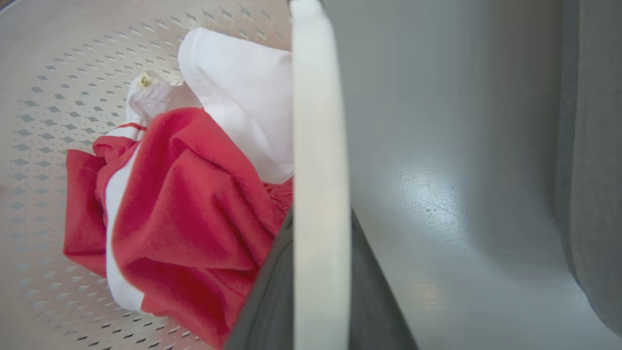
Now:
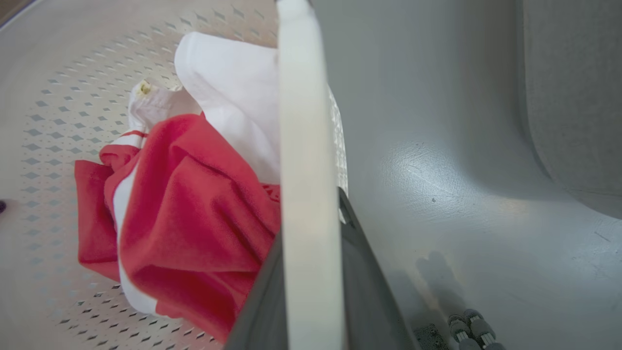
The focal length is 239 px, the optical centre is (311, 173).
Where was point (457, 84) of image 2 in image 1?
[488, 309]
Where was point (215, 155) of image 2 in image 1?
moved
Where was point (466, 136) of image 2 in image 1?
out of view
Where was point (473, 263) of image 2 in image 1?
out of view
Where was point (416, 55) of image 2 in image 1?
[415, 234]
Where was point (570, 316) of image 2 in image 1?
out of view
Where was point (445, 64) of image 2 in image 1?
[467, 265]
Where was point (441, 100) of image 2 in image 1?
[455, 332]
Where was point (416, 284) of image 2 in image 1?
out of view
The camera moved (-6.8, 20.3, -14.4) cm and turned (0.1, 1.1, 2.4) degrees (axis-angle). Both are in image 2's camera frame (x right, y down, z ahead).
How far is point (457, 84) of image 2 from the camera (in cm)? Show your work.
Match in image 1: (488, 309)
Lens distortion: small
Corrected for the turn = (488, 309) rotated by (-0.1, -1.1, -2.4) degrees = (487, 300)
Disparity in y = 300 − 84 = 216 px
Pixels from centre = 300 − 173 = 127 px
Depth = (focal length × move down − pixels from centre × move ahead) ÷ disparity = (239 × 20.3 − 127 × (-14.4)) ÷ 216 = (4851.7 − (-1828.8)) ÷ 216 = 6680.5 ÷ 216 = 30.9 cm
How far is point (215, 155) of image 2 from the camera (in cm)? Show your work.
Match in image 1: it moved, so can't triangulate
Depth ≈ 13.6 cm
